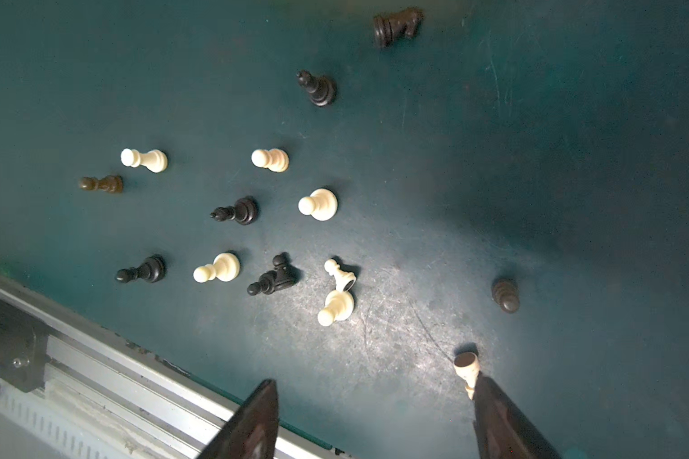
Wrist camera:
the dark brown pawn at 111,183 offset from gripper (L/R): 22.5 centimeters to the left
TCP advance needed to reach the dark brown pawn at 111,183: 18.8 centimeters
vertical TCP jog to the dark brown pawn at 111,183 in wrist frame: 0.2 centimeters up
